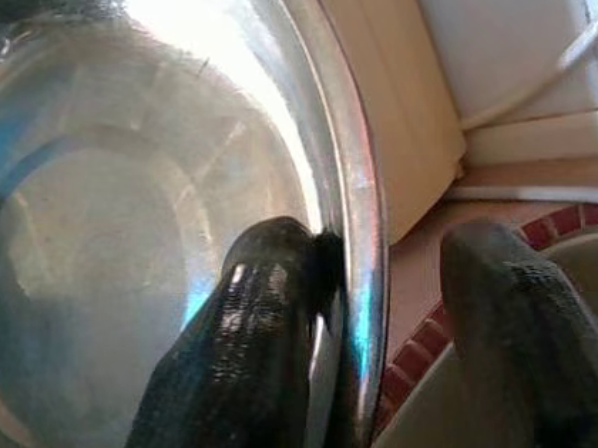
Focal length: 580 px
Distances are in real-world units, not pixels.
Please compute the straight-line distance between the point at 447,76 and the point at 154,108. 382 mm
please estimate depth for the bowl seen at 111,196 144 mm
Distance to the point at 486,4 exceeds distance to the point at 24,188 by how much? 259 mm
Give an estimate of the distance between the bowl seen at 111,196 and the point at 587,105. 375 mm
How far is the point at 154,108 from where the picture was taken? 140 mm
Is the point at 204,160 nearer to the camera than the point at 544,265, or the other way round? the point at 544,265
what is distance of the point at 447,76 to the camera 472 mm
